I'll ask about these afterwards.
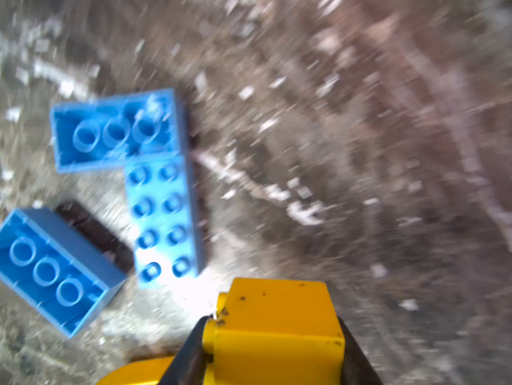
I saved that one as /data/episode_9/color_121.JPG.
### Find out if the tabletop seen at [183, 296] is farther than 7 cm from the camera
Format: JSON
{"result": true}

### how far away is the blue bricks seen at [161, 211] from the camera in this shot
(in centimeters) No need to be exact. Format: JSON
{"result_cm": 13}

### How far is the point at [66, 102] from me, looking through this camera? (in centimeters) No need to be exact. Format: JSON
{"result_cm": 15}

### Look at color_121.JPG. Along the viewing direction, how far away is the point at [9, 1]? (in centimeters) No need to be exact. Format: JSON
{"result_cm": 16}

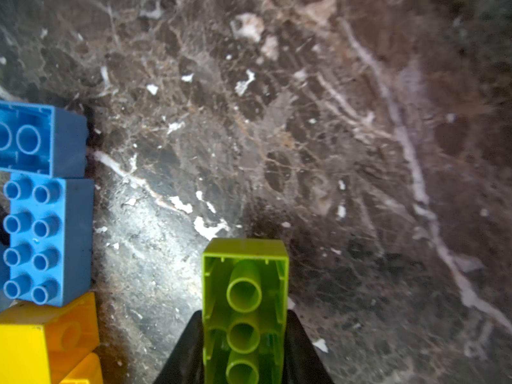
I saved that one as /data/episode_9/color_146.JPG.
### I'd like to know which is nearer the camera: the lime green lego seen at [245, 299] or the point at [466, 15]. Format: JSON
{"result": "lime green lego seen at [245, 299]"}

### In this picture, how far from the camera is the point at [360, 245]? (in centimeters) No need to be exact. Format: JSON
{"result_cm": 12}

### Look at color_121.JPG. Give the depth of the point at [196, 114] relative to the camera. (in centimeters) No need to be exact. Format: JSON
{"result_cm": 15}

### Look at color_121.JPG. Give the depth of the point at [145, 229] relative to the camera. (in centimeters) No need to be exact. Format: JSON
{"result_cm": 13}

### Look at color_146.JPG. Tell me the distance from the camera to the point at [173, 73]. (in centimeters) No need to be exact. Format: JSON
{"result_cm": 12}

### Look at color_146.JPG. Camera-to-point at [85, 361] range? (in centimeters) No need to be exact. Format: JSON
{"result_cm": 11}

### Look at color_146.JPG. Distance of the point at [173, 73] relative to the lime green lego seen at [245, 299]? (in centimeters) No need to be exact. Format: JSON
{"result_cm": 11}

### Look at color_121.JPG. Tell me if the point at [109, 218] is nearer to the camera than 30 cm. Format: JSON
{"result": true}

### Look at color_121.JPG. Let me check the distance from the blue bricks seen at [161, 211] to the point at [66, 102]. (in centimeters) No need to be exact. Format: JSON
{"result_cm": 9}

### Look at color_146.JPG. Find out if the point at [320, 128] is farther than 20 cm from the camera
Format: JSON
{"result": false}

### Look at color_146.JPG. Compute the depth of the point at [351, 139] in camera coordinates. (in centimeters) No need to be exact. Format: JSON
{"result_cm": 11}

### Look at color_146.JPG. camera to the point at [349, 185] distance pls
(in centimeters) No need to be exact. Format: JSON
{"result_cm": 11}

